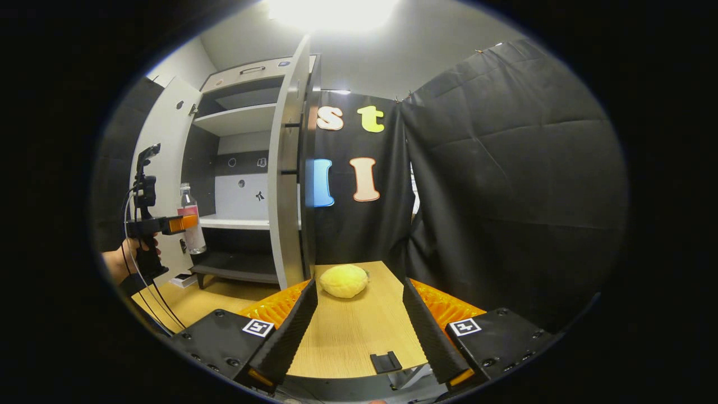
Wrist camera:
Guess how far the cabinet @ column 235, row 118 is from the lens. Reply in plain English. -> Roughly 0.474 m from the viewpoint.
How far from the camera would you say the wooden table @ column 348, row 336 is? Reply in plain English. -> Around 0.399 m.
Could you estimate how far pixel column 251, row 191 is from the camera? Reply in plain English. -> 0.673 m.
camera to pixel column 355, row 293 distance pls
Reply in plain English. -> Roughly 0.602 m from the viewpoint.
How far is it from the cabinet @ column 235, row 118 over to the wooden table @ column 348, row 336? Reply in plain English. -> It comes to 0.932 m.
